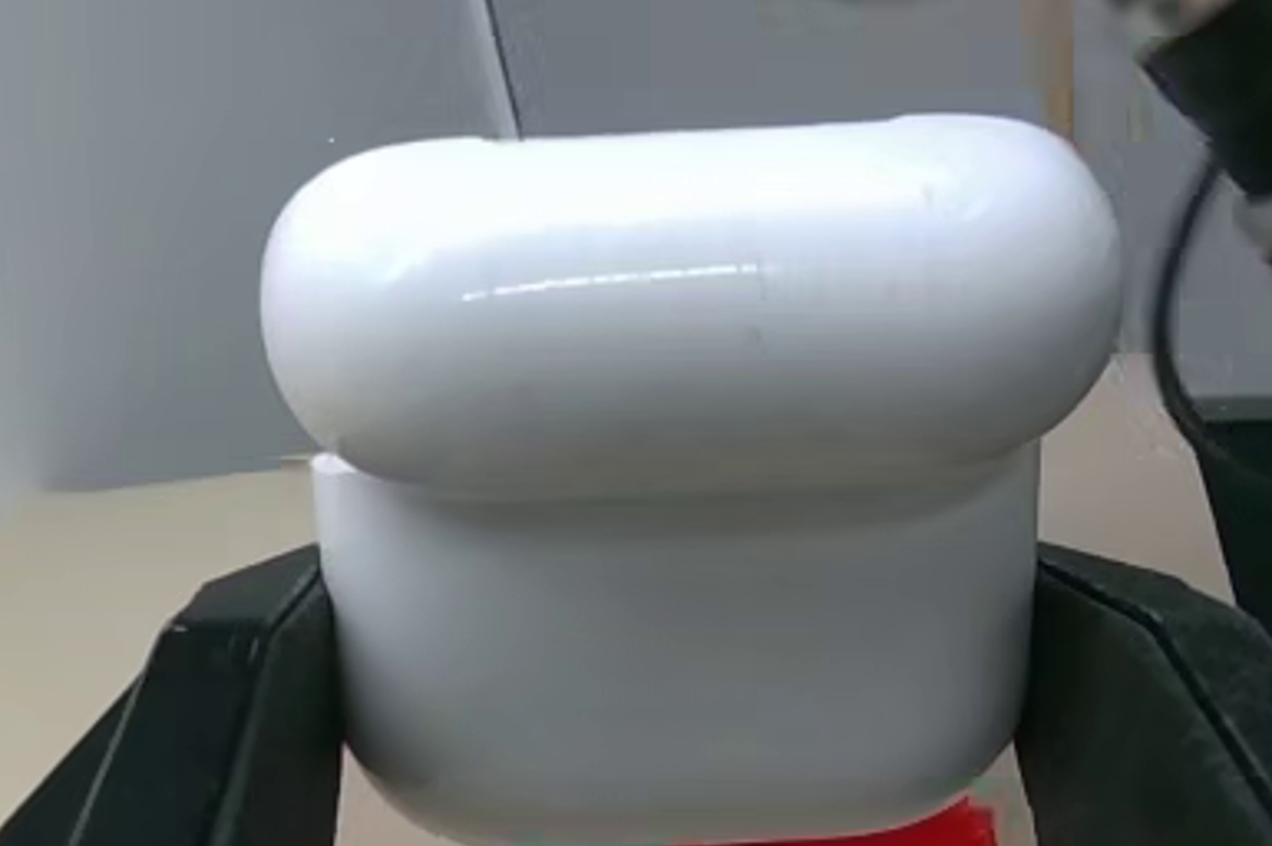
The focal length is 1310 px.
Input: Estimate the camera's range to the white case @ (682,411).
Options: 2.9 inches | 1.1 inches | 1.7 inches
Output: 2.9 inches
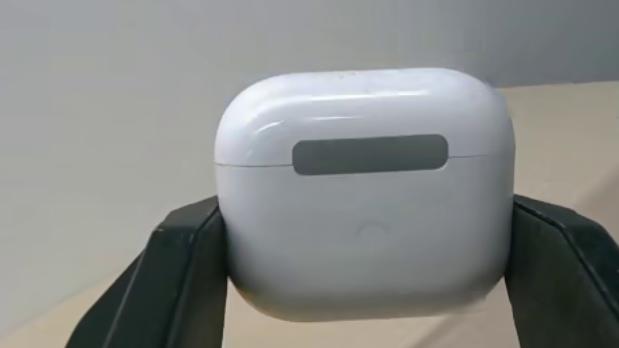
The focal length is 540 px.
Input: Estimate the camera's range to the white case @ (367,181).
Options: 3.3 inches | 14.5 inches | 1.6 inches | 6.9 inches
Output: 3.3 inches
